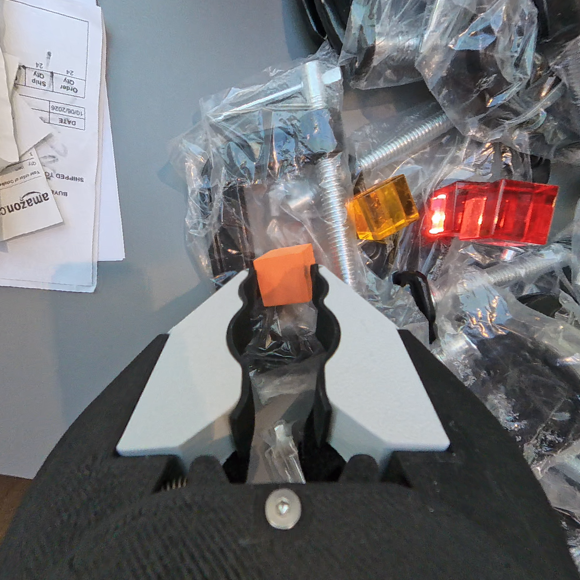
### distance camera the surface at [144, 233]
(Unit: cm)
17.1 centimeters

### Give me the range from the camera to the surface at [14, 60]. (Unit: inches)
5.7 inches

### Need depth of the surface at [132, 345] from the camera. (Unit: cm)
17.5 centimeters

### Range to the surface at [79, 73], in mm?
153 millimeters

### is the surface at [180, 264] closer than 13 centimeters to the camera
no

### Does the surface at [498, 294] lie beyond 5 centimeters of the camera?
yes

